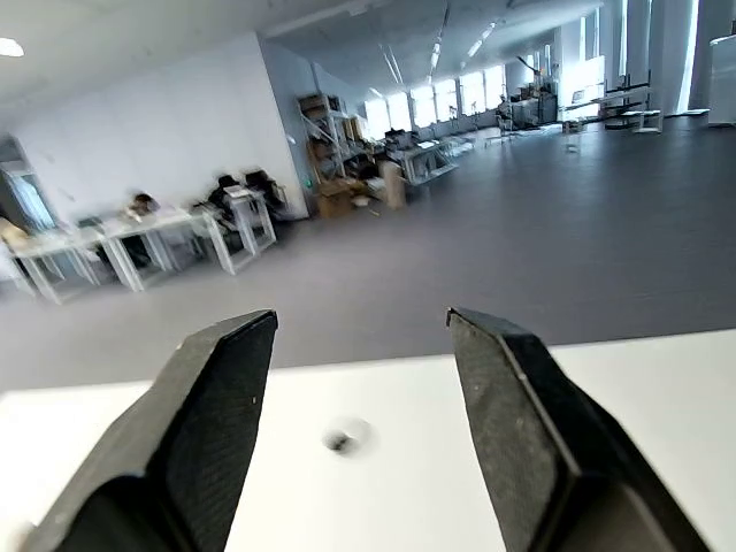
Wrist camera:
Need depth of the surface at (x=253, y=357) from the camera. Reply in plain English. -> In this image, the depth of the surface at (x=253, y=357) is roughly 8.3 centimetres.
Need depth of the surface at (x=4, y=474) from the camera. Reply in plain English. -> In this image, the depth of the surface at (x=4, y=474) is roughly 47.4 centimetres.
Need depth of the surface at (x=316, y=446) from the camera. Reply in plain English. -> In this image, the depth of the surface at (x=316, y=446) is roughly 40.4 centimetres.
Need depth of the surface at (x=378, y=481) from the camera. Reply in plain English. -> In this image, the depth of the surface at (x=378, y=481) is roughly 34.8 centimetres.
Need depth of the surface at (x=405, y=495) from the camera. Reply in plain English. -> In this image, the depth of the surface at (x=405, y=495) is roughly 33.0 centimetres.
Need depth of the surface at (x=480, y=437) from the camera. Reply in plain English. -> In this image, the depth of the surface at (x=480, y=437) is roughly 8.1 centimetres.
